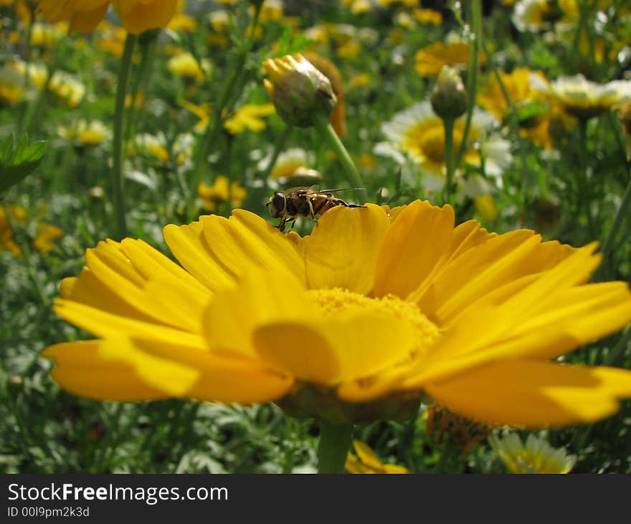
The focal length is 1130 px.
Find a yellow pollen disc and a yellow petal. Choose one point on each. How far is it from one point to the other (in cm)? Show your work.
Yellow pollen disc: at (378, 308), depth ≈ 12.7 cm
Yellow petal: at (198, 371), depth ≈ 10.5 cm
Difference across the image ≈ 1.9 cm
Depth difference = 12.7 − 10.5 = 2.2 cm
Straight-line distance = √(difference across the image² + depth difference²) = √(1.9² + 2.2²) = 2.9 cm
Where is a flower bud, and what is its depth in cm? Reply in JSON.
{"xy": [298, 90], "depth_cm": 16.8}
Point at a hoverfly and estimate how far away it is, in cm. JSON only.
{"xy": [303, 204], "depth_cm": 16.2}
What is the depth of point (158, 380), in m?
0.101
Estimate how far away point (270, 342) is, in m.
0.105
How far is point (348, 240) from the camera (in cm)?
13.7
